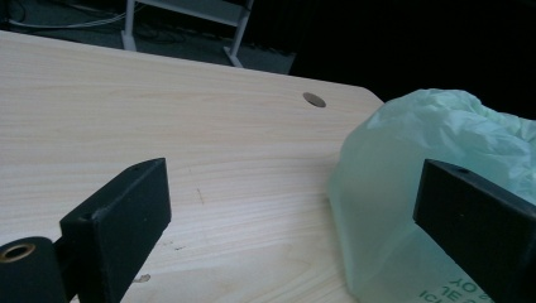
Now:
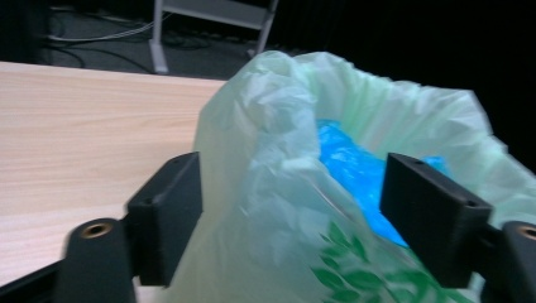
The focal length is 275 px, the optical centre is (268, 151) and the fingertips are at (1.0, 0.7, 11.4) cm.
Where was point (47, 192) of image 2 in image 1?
[4, 148]
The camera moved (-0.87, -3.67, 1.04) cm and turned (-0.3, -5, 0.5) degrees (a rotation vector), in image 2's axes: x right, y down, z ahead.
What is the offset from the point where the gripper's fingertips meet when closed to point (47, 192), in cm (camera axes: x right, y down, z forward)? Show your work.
In image 1: (4, 148)
Lens distortion: small
Without the rotation = (4, 148) rotated by (0.3, 5, -0.5) degrees = (47, 149)
Shift in y = 149 - 192 = -43 px
Pixels from centre = 149 - 151 = -2 px
Depth = (focal length · move down - pixels from centre · move ahead) / shift = (275 · (-3.67) - (-2) · 1.04) / (-43) = (-1009.25 - (-2.08)) / (-43) = -1007.17 / (-43) = 23.4 cm
Right of the camera ≈ -19.0 cm
Down from the camera ≈ 3.5 cm
From the fingertips = (right, down, depth) - fingertips = (-19.0, 3.5, 23.4) - (1.0, 0.7, 11.4) = (-20.0, 2.8, 12.0) cm
If I closed now, would that point be between the fingertips? no
